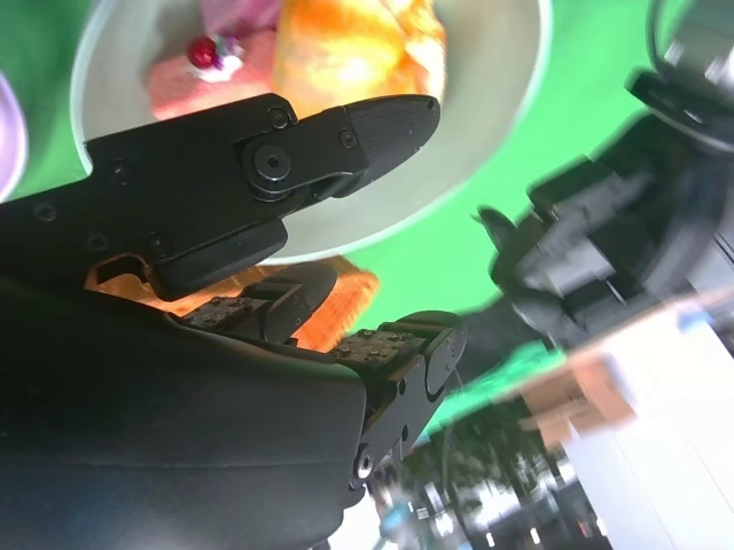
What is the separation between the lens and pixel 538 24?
0.198 m

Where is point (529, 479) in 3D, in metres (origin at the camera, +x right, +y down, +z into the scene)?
(1.459, 1.935, 4.142)

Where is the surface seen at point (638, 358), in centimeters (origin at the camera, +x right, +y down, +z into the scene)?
(129.6, 41.5, 216.1)

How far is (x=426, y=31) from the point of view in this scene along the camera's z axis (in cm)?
21.0

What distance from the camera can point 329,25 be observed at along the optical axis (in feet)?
0.566

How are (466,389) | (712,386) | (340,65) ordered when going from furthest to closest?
(712,386)
(466,389)
(340,65)

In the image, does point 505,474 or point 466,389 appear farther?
point 505,474

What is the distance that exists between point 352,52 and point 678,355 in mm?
2359

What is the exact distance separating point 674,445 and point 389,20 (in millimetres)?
2517

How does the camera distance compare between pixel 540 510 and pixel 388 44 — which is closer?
pixel 388 44

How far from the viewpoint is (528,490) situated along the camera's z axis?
412.4cm

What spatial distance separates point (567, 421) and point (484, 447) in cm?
219.4

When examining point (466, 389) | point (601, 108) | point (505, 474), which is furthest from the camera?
point (505, 474)

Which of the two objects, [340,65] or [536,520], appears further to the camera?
[536,520]

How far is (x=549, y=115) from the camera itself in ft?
1.346

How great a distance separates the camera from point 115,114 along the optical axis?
19.1 centimetres

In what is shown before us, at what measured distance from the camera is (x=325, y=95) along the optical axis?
0.183m

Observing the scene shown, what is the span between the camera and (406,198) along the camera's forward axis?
0.945 feet

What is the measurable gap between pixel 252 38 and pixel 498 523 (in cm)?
522.8

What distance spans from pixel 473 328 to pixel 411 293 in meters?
0.580

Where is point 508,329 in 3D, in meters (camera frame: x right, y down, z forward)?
(0.373, 0.155, 1.231)

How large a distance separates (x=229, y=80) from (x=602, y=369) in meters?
2.425

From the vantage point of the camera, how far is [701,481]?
6.515 ft
